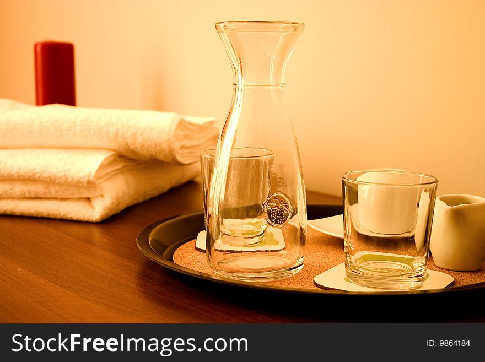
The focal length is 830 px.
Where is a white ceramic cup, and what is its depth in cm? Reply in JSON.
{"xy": [387, 202], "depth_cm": 70.8}
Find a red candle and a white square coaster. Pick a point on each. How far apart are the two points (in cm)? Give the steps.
Red candle: pixel (54, 73), depth ~ 138.2 cm
White square coaster: pixel (346, 285), depth ~ 72.3 cm
Offset across the image ~ 48.4 cm
Depth offset = 138.2 - 72.3 = 65.9 cm
Distance = sqrt(offset across the image**2 + depth offset**2) = sqrt(48.4**2 + 65.9**2) = 81.8 cm
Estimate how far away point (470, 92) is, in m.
0.96
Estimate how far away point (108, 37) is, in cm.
154.0
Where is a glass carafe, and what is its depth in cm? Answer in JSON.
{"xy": [256, 162], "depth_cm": 74.9}
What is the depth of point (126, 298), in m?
0.73
